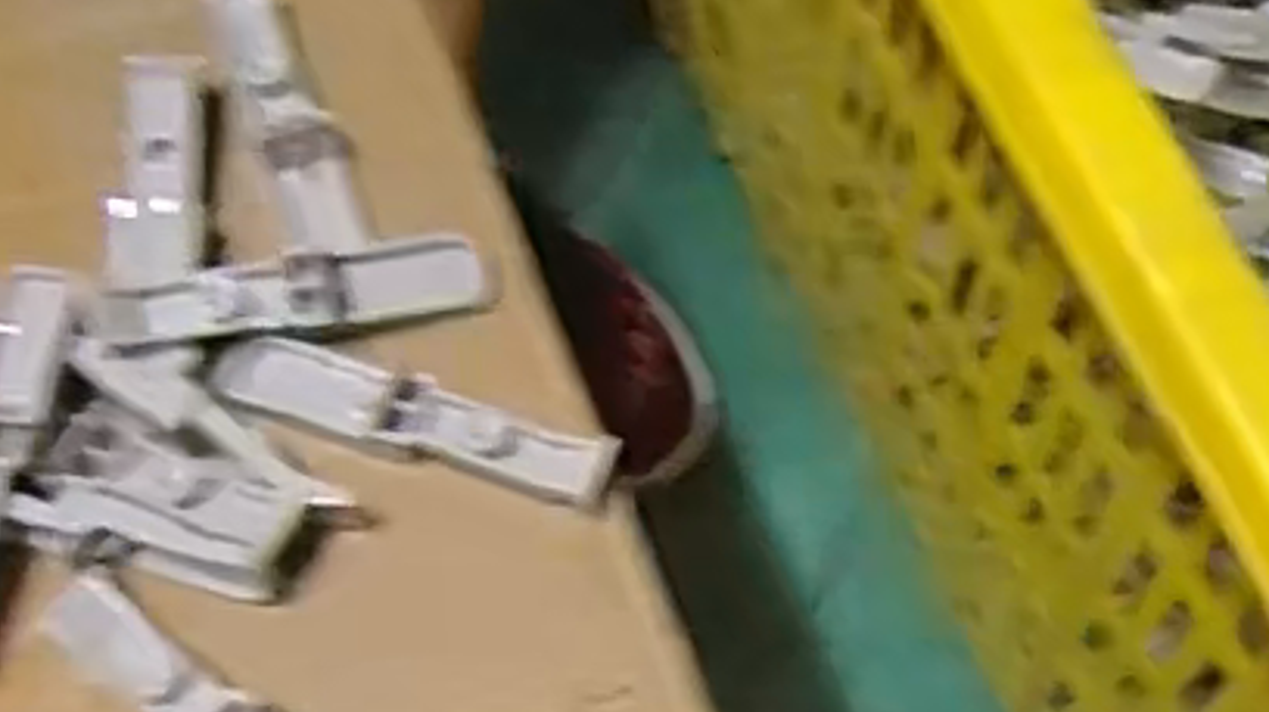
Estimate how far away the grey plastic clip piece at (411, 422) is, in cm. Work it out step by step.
Endpoints: (215, 359), (611, 475)
Real size ≈ 10.3 cm
Size in pixels = √((611 - 215)² + (475 - 359)²) = 413 px
Focal length ≈ 1740 px
Depth = focal length · real size / size in pixels = 1740 · 10.3 / 413 = 43.4 cm
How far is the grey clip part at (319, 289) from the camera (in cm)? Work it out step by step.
Endpoints: (99, 319), (485, 269)
Real size ≈ 9.9 cm
Size in pixels = √((485 - 99)² + (319 - 269)²) = 389 px
Depth = focal length · real size / size in pixels = 1740 · 9.9 / 389 = 44.3 cm
